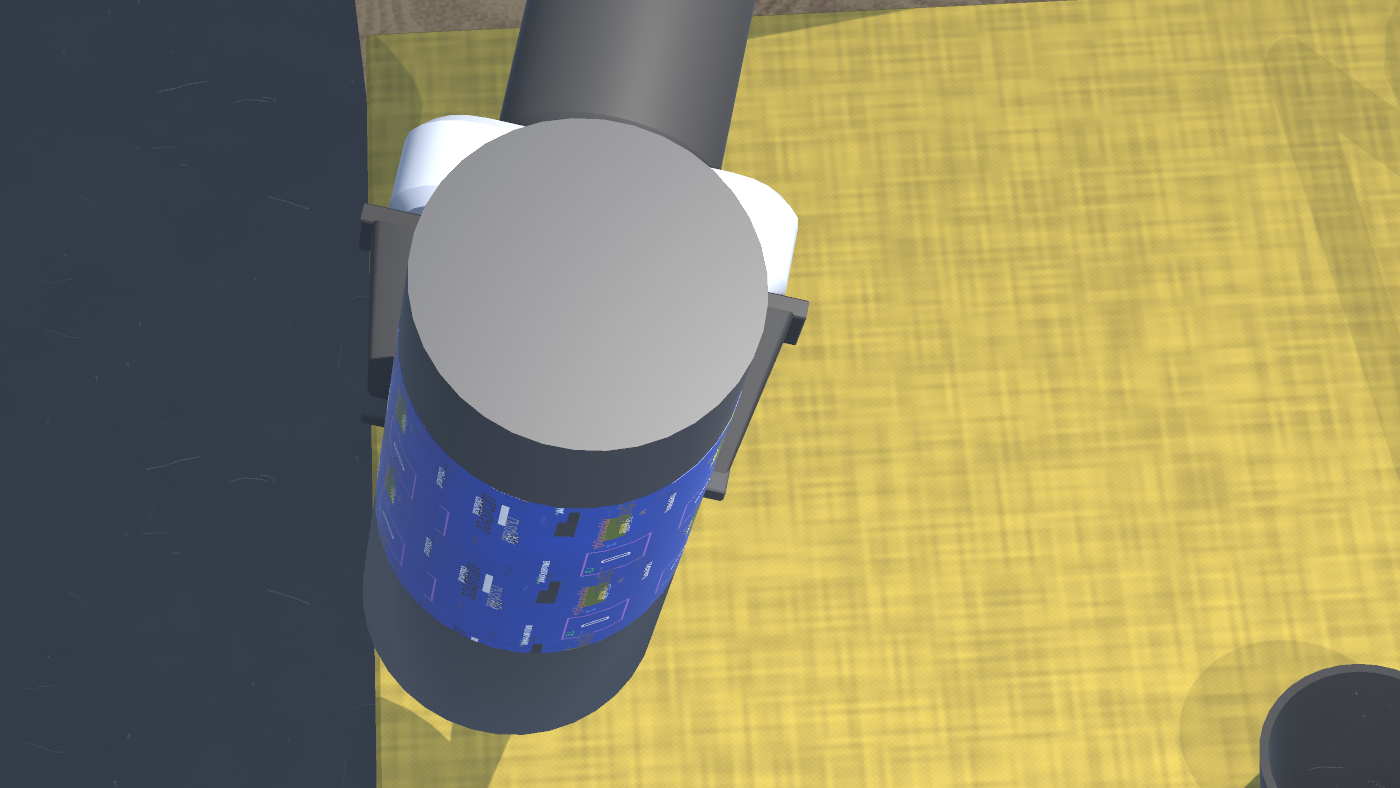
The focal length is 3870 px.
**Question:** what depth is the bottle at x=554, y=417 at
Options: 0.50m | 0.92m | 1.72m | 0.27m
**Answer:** 0.92m

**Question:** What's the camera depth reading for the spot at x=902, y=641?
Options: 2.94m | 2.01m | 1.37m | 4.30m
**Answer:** 1.37m

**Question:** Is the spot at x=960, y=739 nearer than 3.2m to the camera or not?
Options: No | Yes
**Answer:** Yes

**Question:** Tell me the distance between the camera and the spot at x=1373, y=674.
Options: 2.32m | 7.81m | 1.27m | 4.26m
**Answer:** 1.27m

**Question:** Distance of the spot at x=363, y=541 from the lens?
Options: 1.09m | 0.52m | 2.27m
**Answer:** 2.27m

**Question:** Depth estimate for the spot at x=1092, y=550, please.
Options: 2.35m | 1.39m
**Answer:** 1.39m

